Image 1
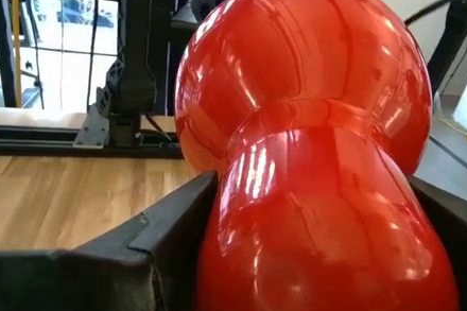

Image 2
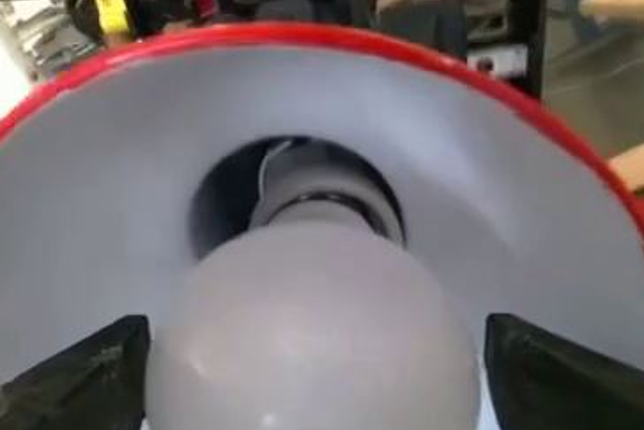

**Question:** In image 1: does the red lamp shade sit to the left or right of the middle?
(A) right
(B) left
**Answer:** (A)

